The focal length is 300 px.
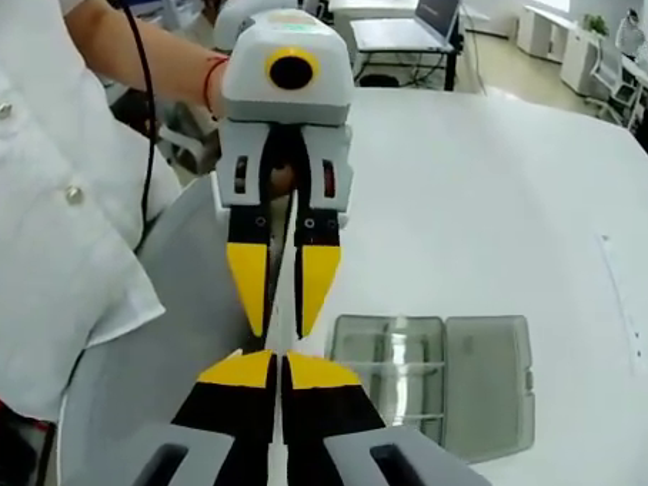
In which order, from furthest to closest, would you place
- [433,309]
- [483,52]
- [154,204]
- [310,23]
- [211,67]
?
[483,52], [433,309], [154,204], [211,67], [310,23]

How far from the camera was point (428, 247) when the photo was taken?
0.409m

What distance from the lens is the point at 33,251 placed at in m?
0.127

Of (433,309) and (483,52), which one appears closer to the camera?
(433,309)

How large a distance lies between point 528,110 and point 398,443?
89.8 cm

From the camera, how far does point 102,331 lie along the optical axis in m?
0.196

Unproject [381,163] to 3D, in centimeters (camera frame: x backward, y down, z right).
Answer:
(-52.2, -14.0, 10.6)

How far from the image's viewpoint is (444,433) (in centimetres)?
22.9

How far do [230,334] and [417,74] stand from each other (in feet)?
8.558

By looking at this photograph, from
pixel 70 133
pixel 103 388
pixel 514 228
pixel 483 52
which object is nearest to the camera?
pixel 70 133

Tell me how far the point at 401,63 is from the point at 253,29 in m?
2.898

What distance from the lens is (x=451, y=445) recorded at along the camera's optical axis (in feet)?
0.758

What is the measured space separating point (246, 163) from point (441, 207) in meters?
0.367

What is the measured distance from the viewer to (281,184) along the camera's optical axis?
207 mm

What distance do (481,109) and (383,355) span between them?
2.119ft

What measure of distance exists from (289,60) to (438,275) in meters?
0.332

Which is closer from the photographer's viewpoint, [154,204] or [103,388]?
[103,388]

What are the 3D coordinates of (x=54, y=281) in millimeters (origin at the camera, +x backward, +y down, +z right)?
(-145, 32, -181)

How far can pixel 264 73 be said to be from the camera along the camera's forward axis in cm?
13.7

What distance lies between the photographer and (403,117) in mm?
614

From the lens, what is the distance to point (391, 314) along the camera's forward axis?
1.160 feet

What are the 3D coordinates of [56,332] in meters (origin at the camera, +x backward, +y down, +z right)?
(-0.149, 0.073, -0.190)

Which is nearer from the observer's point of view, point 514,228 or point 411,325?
point 411,325
